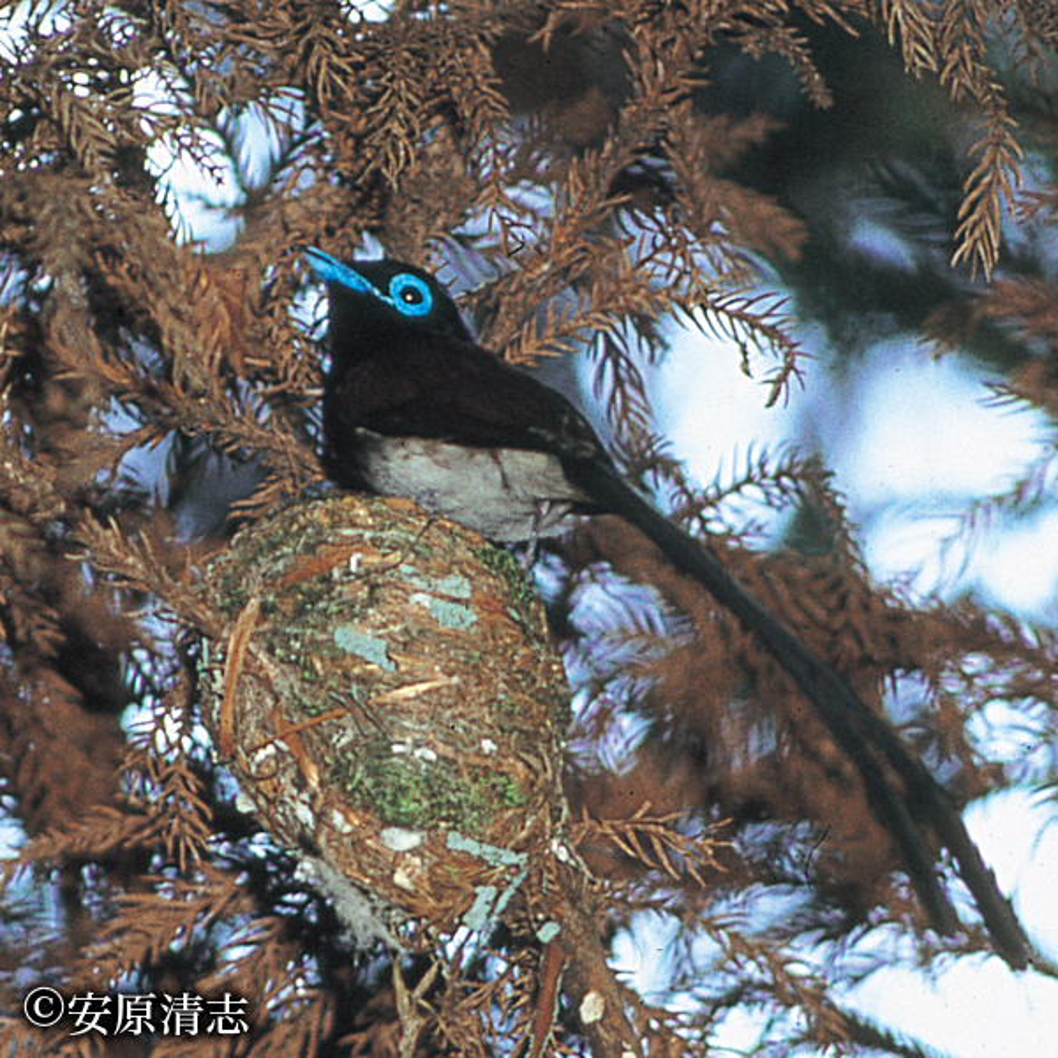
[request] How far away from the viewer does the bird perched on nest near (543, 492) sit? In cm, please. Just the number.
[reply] 44.3
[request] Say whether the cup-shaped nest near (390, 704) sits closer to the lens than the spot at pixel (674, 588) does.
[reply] yes
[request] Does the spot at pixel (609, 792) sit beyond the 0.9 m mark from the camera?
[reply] no
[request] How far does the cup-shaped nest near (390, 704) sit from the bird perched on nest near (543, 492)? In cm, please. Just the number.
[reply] 8.5
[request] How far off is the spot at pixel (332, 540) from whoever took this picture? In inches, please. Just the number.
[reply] 16.4
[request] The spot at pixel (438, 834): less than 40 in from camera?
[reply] yes
